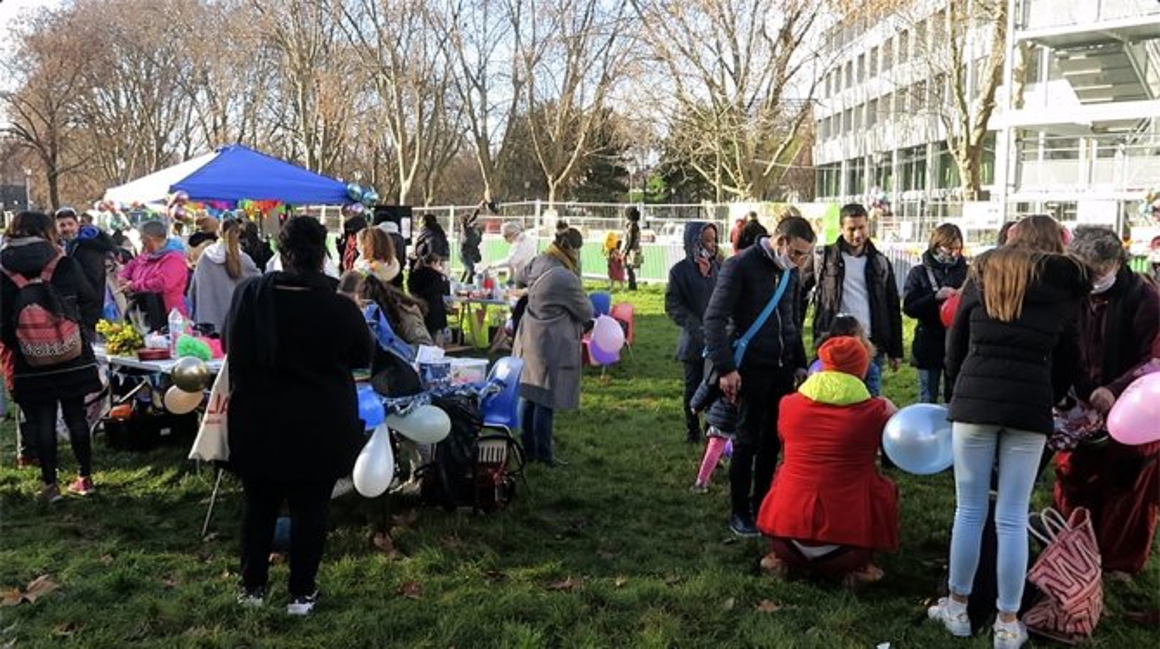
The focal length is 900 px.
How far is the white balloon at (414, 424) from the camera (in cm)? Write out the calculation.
Opposite edges: (385, 422), (451, 422)
True span ≈ 33.1 cm
Span in the image = 451 - 385 = 66 px
Depth = focal length · true span / span in the image = 900 · 33.1 / 66 = 451.4 cm
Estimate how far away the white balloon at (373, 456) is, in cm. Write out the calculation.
Opposite edges: (389, 429), (357, 493)
True span ≈ 33.0 cm
Span in the image = √((389 - 357)² + (493 - 429)²) = 72 px
Depth = focal length · true span / span in the image = 900 · 33.0 / 72 = 412.5 cm
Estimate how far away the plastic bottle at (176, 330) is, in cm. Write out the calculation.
Opposite edges: (175, 308), (175, 358)
True span ≈ 33.7 cm
Span in the image = 358 - 308 = 50 px
Depth = focal length · true span / span in the image = 900 · 33.7 / 50 = 606.6 cm
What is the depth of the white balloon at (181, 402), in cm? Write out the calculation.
Opposite edges: (163, 399), (203, 399)
True span ≈ 23.6 cm
Span in the image = 203 - 163 = 40 px
Depth = focal length · true span / span in the image = 900 · 23.6 / 40 = 531.0 cm
